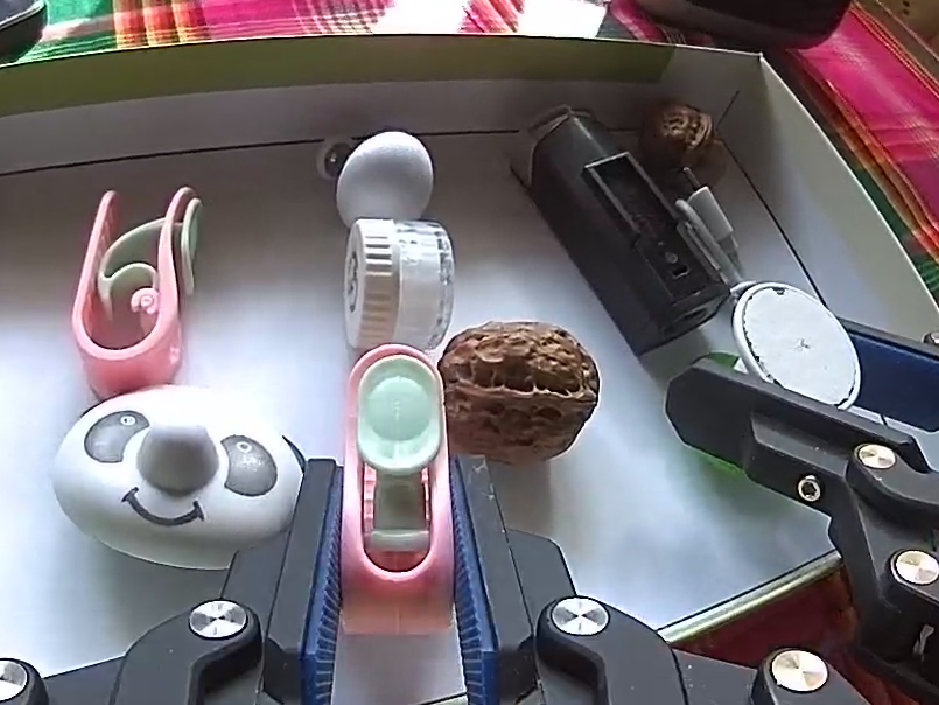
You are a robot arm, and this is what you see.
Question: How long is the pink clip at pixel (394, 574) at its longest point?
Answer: 4.8 cm

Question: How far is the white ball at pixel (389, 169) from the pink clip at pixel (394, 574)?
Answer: 9.0 cm

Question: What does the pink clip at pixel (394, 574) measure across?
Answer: 1.6 cm

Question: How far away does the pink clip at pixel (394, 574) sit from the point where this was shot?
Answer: 10.2 cm

